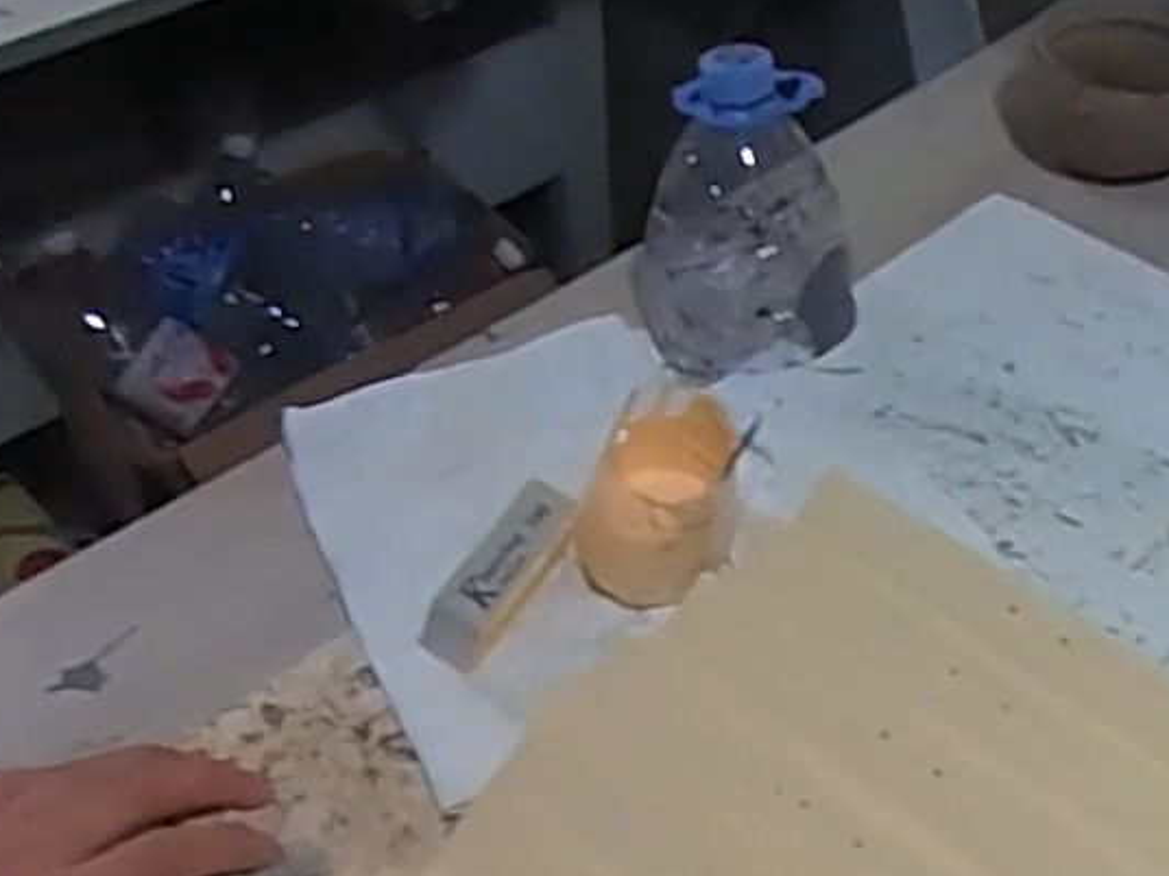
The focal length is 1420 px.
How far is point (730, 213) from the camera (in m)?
0.58
